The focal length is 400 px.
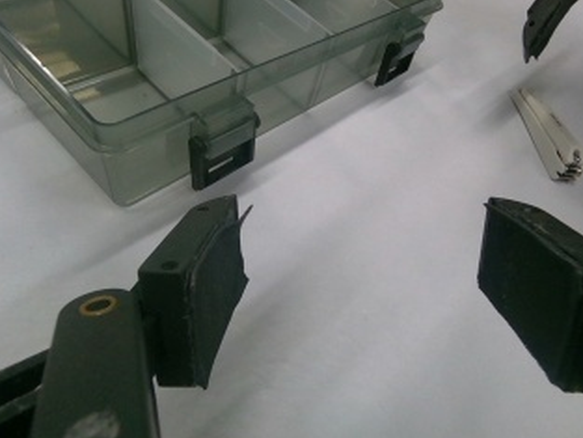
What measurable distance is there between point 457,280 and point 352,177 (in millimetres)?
61

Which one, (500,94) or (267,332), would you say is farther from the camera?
(500,94)

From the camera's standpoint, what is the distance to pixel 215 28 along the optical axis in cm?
20.1

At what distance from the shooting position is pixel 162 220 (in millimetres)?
145

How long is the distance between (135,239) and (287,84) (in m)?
0.081

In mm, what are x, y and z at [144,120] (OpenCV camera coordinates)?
(-42, -28, 117)

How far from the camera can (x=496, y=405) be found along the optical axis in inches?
5.19

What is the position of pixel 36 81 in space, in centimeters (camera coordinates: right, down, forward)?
(-7.4, -4.0, 12.1)

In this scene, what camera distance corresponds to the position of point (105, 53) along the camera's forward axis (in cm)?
17.9

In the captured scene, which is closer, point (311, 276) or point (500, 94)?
point (311, 276)

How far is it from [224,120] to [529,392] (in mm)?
142

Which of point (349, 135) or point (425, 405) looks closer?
point (425, 405)

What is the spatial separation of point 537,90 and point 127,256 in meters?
0.263

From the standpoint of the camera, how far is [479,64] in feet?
0.837

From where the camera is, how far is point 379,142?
0.629ft

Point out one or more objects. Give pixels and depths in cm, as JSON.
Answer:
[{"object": "clipper", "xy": [548, 135], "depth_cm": 21.1}]

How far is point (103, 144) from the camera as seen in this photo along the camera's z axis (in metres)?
0.113

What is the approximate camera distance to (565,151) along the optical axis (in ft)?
0.658
